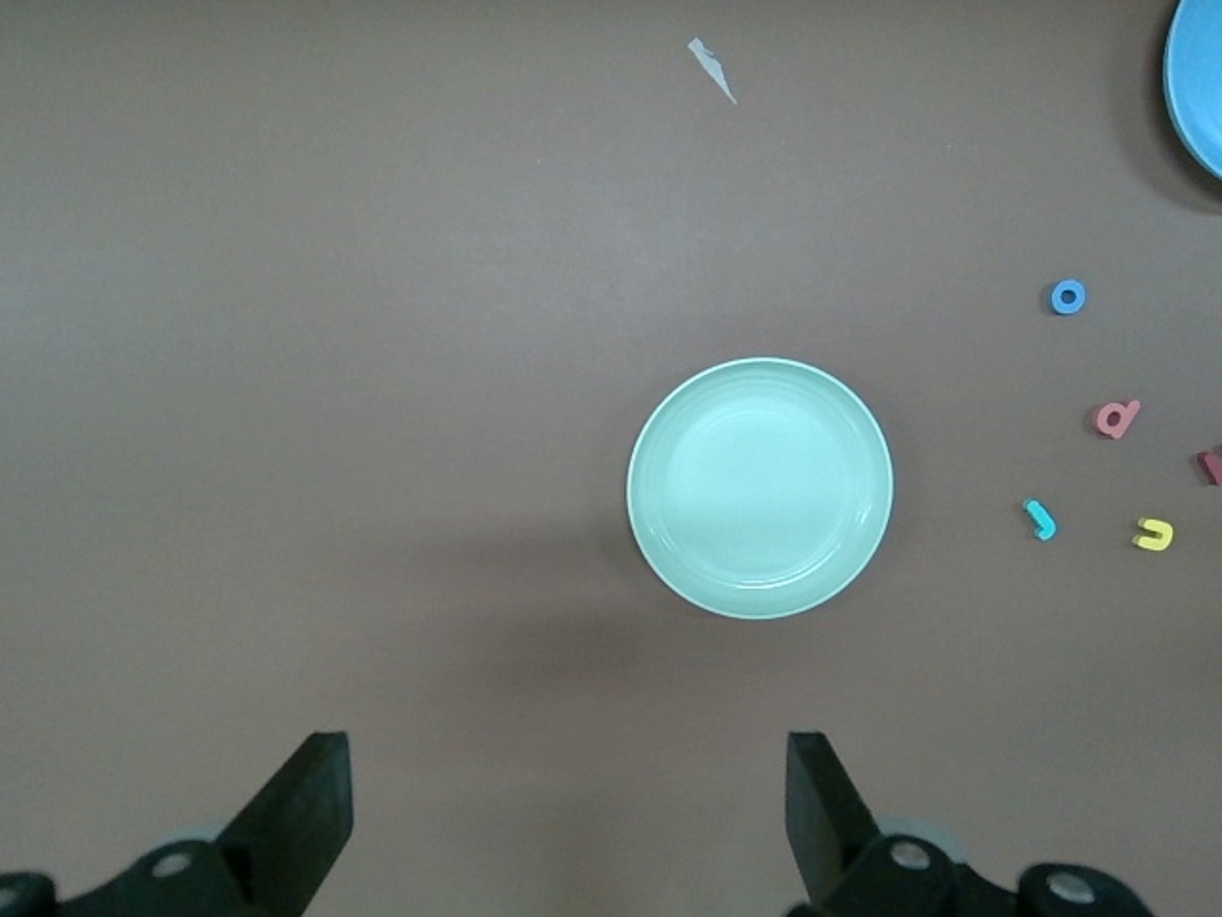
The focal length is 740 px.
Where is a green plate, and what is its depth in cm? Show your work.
Position in the image: (760, 459)
Opposite edges: (627, 488), (892, 488)
Apparent span = 892 − 627 = 265 px
True span ≈ 19.7 cm
Distance = focal length × true span / apparent span = 740 × 19.7 / 265 = 55.0 cm
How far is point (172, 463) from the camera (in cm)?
57.9
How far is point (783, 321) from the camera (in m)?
0.558
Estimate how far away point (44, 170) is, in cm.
55.0
